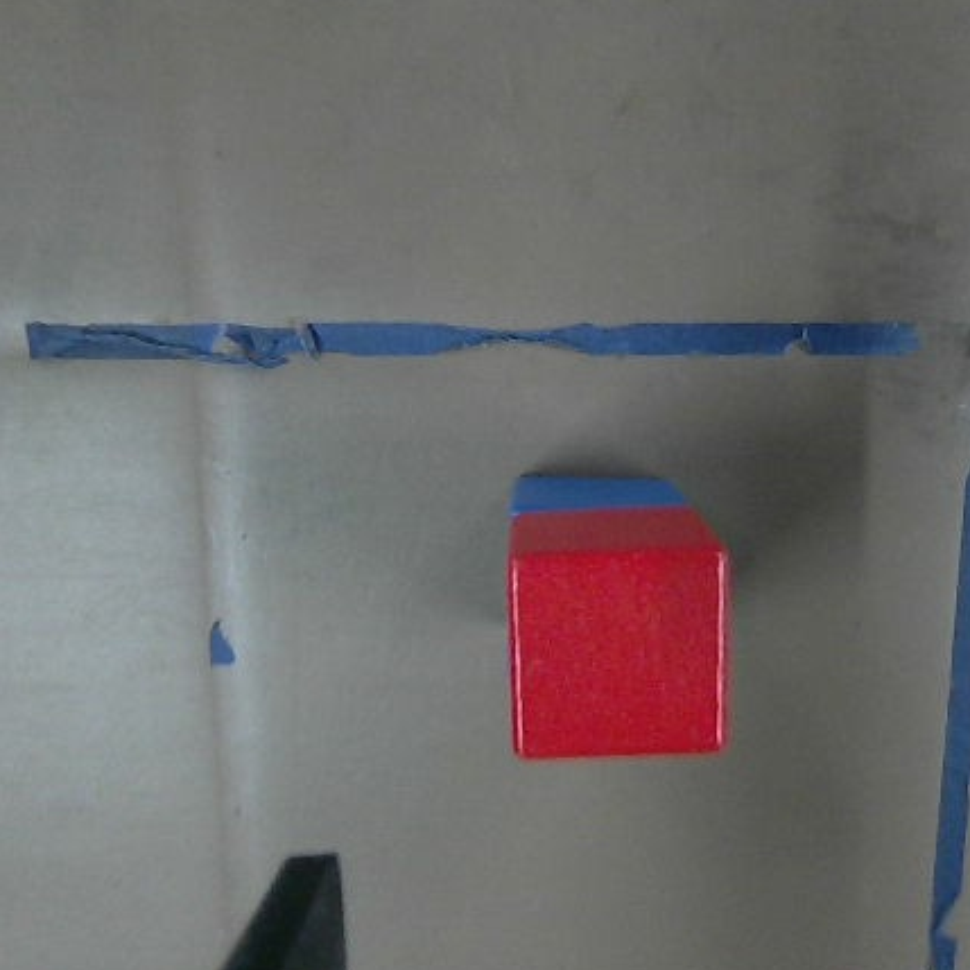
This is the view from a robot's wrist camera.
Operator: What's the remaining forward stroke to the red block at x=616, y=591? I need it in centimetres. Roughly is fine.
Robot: About 7 centimetres.
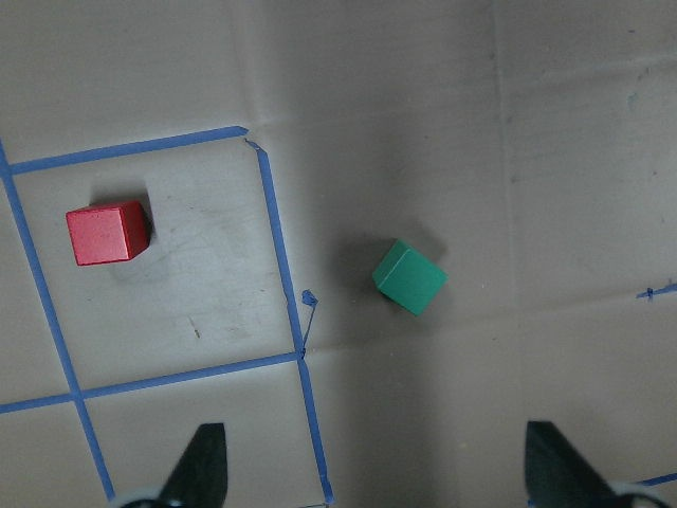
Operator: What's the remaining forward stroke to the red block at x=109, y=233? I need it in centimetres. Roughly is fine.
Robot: About 28 centimetres.
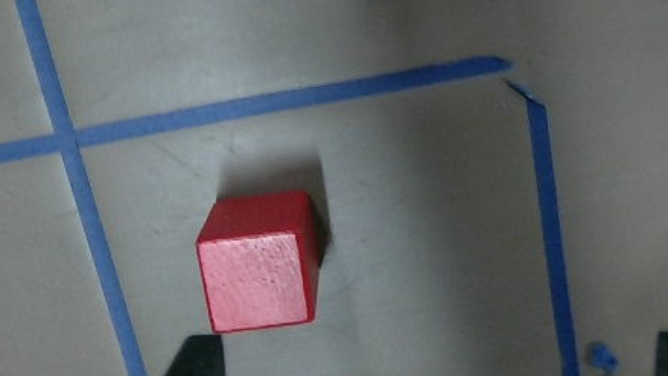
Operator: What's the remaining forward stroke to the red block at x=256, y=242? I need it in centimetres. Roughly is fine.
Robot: About 16 centimetres.
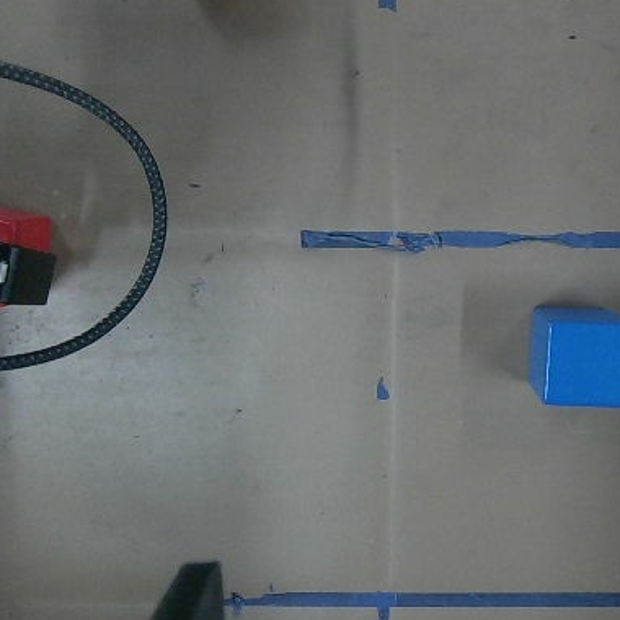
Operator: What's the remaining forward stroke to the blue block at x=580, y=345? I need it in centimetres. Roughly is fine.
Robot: About 26 centimetres.
